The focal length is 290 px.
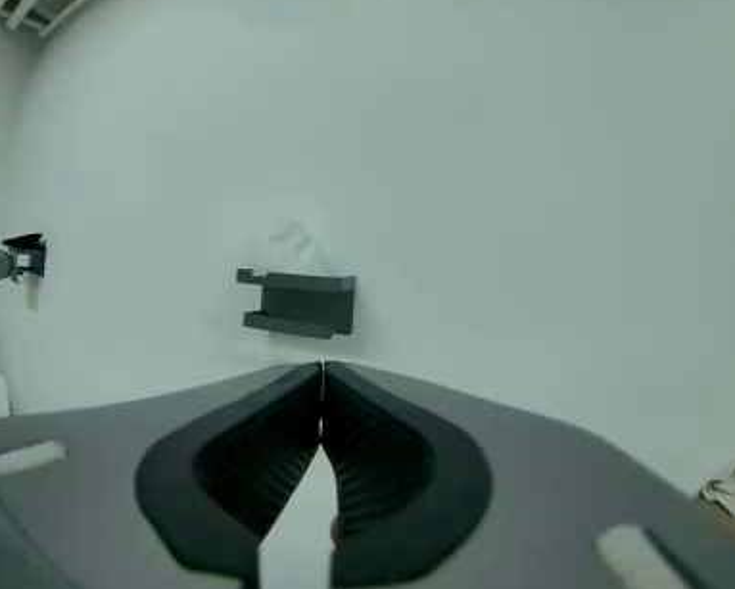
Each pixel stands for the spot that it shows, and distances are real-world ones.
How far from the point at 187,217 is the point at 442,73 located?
0.651m

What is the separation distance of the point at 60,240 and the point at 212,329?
0.824 meters

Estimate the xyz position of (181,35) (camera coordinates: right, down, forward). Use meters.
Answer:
(-0.583, -0.802, 0.567)

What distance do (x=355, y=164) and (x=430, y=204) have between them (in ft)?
0.523

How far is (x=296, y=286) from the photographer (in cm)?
44.6

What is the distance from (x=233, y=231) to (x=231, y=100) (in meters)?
0.322

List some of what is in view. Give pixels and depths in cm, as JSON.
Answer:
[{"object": "holder", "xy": [294, 300], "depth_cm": 56.0}, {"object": "pale roll", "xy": [286, 252], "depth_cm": 55.1}]

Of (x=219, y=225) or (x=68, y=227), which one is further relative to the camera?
(x=68, y=227)

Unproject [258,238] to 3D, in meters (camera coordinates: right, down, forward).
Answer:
(-0.224, -0.109, 0.559)

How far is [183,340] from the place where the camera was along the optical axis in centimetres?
62.4

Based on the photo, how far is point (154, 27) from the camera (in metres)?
0.589

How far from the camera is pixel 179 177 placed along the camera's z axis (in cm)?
57.9

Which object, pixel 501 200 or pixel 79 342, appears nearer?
pixel 501 200

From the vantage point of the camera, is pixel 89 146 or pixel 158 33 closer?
pixel 158 33

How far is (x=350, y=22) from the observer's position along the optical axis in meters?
0.477

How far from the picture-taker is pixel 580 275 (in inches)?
18.29

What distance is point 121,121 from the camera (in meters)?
0.626

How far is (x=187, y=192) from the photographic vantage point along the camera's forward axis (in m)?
0.578
